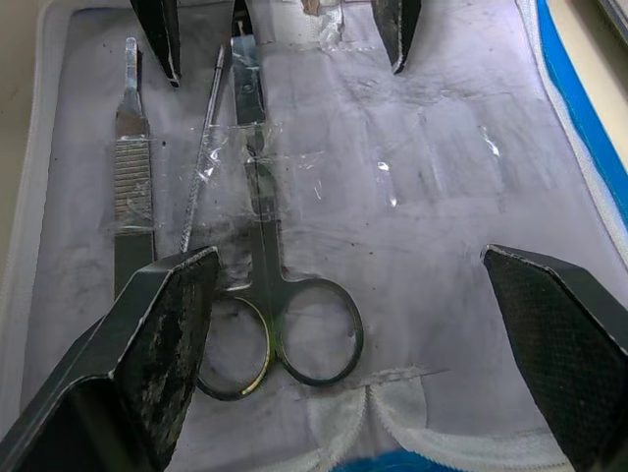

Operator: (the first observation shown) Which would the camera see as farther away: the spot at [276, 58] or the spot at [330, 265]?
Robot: The spot at [276, 58]
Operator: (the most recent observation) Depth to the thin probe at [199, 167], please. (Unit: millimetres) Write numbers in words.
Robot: One hundred seventeen millimetres
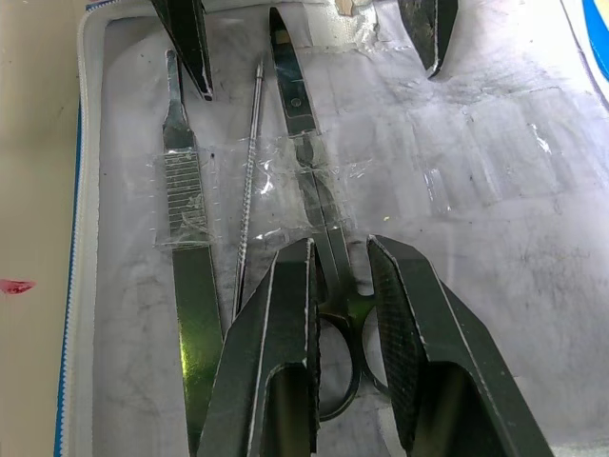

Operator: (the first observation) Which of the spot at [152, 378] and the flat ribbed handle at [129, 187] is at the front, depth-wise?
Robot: The spot at [152, 378]
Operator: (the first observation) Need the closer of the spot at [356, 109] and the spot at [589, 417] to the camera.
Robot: The spot at [589, 417]
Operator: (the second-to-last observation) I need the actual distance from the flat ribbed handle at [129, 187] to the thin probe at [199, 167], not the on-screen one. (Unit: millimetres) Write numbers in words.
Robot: Twenty-one millimetres
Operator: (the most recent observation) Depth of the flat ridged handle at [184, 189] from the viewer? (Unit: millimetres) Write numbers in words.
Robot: One hundred fourteen millimetres
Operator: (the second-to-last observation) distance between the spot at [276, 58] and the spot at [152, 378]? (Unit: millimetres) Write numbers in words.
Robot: One hundred twelve millimetres
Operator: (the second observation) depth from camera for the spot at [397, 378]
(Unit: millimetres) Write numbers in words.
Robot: Seventy-four millimetres
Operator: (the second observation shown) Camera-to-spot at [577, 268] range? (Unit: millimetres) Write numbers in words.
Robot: One hundred seven millimetres
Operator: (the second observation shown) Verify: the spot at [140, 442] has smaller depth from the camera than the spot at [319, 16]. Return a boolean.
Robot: True
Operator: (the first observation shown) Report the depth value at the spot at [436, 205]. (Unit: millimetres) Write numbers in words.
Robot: One hundred fifteen millimetres
